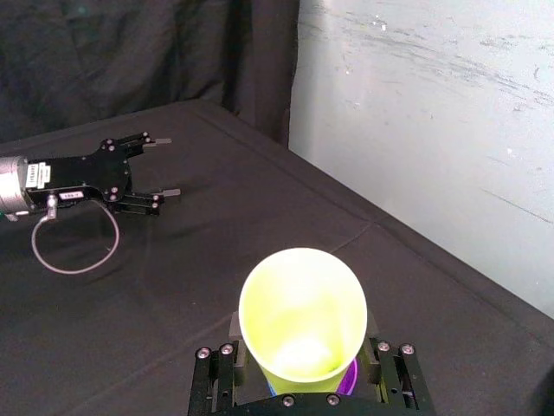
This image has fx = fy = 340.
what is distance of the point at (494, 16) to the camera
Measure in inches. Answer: 20.9 in
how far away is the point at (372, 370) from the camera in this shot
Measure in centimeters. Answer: 15.0 cm
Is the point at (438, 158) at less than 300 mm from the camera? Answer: No
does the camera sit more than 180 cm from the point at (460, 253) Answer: No
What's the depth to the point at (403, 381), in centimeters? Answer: 14.3 cm
